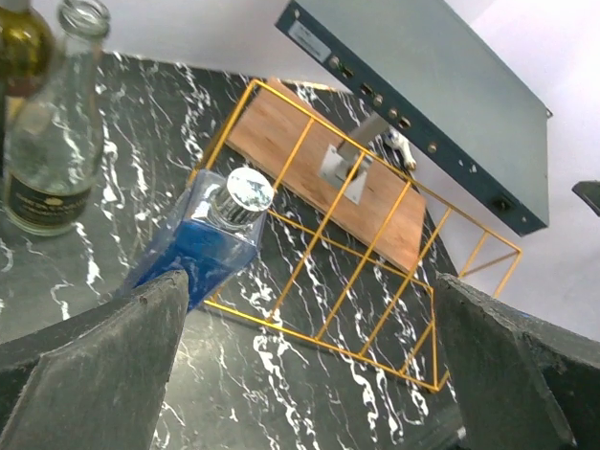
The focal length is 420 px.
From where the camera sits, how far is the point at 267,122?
30.23 inches

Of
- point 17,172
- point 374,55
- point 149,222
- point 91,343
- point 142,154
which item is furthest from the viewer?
point 142,154

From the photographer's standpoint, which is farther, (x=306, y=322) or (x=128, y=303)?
(x=306, y=322)

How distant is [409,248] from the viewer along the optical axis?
0.832 meters

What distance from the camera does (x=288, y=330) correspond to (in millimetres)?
610

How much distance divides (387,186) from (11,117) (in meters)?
0.677

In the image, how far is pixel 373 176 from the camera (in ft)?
2.869

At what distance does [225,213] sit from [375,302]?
0.504 m

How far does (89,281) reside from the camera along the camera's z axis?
49.4 centimetres

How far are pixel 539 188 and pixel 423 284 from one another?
315mm

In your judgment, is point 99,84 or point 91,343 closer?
point 91,343

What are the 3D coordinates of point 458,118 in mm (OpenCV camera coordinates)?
(205, -138, 527)

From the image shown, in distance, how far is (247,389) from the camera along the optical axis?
0.538m

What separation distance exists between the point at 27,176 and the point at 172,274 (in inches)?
13.12

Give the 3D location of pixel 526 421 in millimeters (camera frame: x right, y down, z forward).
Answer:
(46, 40, 81)

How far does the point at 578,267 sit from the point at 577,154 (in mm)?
205

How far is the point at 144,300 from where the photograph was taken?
113 mm

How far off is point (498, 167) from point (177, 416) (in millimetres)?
504

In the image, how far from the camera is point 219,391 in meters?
0.518

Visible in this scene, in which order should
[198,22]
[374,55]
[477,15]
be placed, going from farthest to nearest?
1. [477,15]
2. [198,22]
3. [374,55]

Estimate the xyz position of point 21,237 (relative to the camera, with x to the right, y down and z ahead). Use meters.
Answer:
(-0.315, 0.015, 0.475)

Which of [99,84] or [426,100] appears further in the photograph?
[99,84]

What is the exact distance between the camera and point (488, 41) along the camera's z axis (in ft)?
2.777
